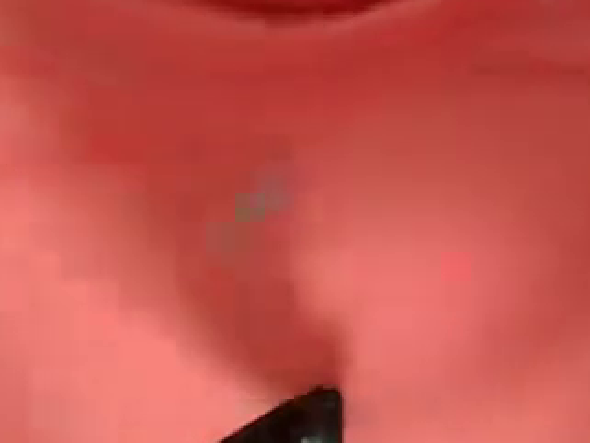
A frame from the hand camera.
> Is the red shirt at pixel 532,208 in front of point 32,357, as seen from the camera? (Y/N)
Y
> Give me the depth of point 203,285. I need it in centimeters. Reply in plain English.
From the viewpoint of this photo, point 203,285 is 13.0 cm away.
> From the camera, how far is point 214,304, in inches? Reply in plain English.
The estimated depth of point 214,304 from the camera is 5.2 in.
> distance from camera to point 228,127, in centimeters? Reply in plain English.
From the viewpoint of this photo, point 228,127 is 12.2 cm away.
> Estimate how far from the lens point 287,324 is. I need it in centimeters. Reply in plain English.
Measured from the camera, point 287,324 is 13.1 cm away.
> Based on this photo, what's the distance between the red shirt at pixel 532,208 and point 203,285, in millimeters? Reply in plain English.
The red shirt at pixel 532,208 and point 203,285 are 51 mm apart.
